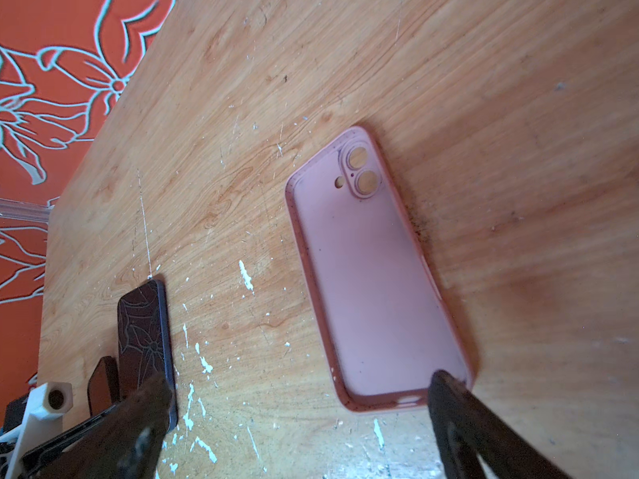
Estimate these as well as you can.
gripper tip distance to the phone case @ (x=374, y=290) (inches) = 3
